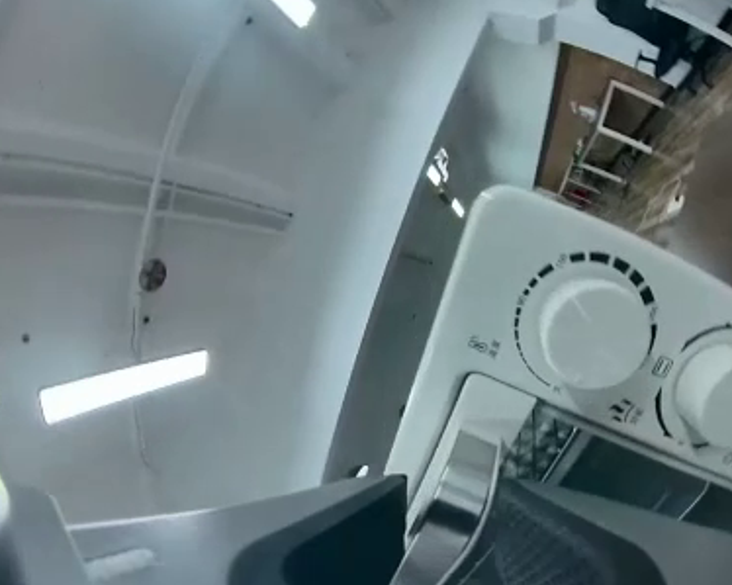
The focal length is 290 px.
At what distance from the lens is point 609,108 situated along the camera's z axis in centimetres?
253.8

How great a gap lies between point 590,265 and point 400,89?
10.542 feet

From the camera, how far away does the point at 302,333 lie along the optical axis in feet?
10.577

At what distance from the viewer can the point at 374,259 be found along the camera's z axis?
9.304 ft

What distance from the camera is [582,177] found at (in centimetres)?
390.6

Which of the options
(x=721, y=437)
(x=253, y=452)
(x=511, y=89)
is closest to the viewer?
(x=721, y=437)

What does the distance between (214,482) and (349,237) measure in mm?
3933

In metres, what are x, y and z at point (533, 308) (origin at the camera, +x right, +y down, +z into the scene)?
(0.060, 0.005, 0.095)

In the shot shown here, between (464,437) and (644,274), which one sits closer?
(644,274)

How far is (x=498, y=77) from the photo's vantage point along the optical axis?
121.25 inches

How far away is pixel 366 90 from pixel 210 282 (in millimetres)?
2365

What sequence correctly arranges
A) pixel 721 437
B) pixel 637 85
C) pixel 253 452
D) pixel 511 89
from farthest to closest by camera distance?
pixel 253 452, pixel 511 89, pixel 637 85, pixel 721 437

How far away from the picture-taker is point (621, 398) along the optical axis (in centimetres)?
8.2

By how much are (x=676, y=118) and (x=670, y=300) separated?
3792 millimetres

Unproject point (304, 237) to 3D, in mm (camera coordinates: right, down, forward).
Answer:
(-636, -560, 3140)

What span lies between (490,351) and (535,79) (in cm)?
417.4

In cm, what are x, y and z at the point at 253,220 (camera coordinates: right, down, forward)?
(-107.3, -68.5, 287.4)

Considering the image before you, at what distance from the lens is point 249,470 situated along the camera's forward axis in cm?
380.5

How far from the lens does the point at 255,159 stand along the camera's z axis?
2668 mm

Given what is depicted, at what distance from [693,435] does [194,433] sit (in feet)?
14.002

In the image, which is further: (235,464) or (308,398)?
(235,464)

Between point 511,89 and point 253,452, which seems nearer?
point 511,89

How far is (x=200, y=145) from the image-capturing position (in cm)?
218.0
